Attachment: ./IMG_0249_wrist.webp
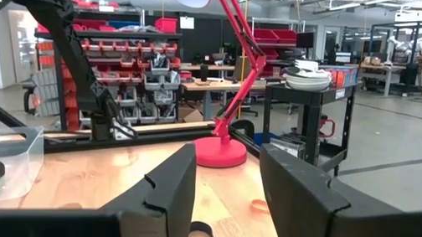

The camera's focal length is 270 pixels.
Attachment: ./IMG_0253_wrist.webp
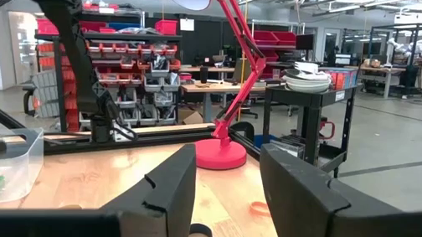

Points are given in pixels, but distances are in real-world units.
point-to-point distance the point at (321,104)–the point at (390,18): 5.21 metres
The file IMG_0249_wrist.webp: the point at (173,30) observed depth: 2.24 metres
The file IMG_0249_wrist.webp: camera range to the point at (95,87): 0.65 metres
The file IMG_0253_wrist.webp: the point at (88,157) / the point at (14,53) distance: 5.81 metres
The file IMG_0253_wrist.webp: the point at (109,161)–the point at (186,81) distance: 1.99 metres
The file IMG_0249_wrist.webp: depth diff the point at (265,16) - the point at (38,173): 5.03 metres
